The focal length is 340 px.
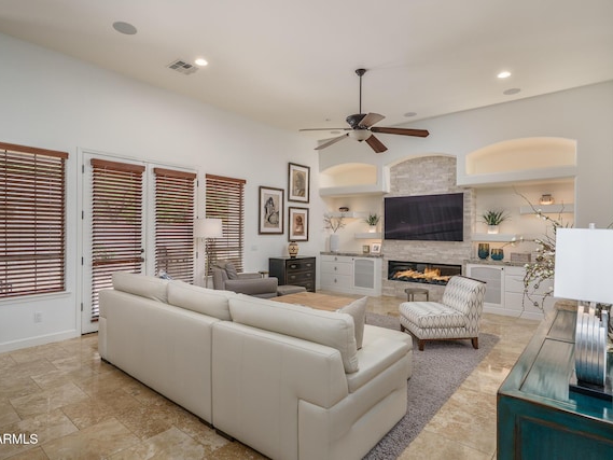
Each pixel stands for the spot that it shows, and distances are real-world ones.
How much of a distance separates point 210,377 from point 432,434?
5.06 ft

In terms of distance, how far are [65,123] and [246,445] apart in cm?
422

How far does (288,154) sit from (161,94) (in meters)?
2.85

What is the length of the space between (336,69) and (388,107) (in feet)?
5.36

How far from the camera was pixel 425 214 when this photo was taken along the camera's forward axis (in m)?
6.62

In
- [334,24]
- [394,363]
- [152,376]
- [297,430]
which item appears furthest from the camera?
[334,24]

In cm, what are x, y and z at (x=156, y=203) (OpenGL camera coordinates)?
(-221, 40, -504)

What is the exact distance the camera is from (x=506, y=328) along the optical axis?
484cm

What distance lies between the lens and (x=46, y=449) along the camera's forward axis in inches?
83.3

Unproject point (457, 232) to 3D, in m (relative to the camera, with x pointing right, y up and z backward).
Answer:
(2.73, -0.04, -6.23)

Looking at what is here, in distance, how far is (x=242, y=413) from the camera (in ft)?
6.86

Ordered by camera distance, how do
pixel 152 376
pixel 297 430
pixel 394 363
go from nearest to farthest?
pixel 297 430, pixel 394 363, pixel 152 376

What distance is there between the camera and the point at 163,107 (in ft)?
16.8

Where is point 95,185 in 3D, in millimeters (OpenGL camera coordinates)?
(-2741, 572, -4432)

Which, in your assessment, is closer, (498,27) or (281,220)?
(498,27)

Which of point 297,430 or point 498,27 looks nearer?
point 297,430

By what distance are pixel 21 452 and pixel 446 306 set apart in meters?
4.13

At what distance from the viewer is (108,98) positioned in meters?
4.56

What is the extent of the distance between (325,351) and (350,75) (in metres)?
3.94

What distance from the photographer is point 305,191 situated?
766 cm

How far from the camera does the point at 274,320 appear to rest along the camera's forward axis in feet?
6.89

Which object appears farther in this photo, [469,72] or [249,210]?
[249,210]

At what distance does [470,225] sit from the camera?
241 inches
